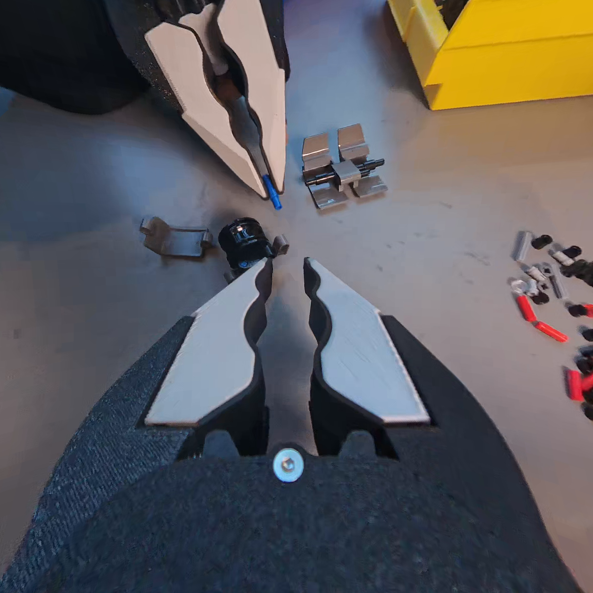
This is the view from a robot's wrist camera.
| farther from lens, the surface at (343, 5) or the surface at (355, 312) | the surface at (343, 5) |
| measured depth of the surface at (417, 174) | 21.5 centimeters |
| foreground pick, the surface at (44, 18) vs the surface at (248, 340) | the surface at (248, 340) |
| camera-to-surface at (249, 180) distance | 16.5 centimeters |
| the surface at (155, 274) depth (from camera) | 19.3 centimeters |
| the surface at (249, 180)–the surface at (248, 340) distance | 11.5 centimeters |
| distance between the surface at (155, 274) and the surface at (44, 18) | 25.0 centimeters |
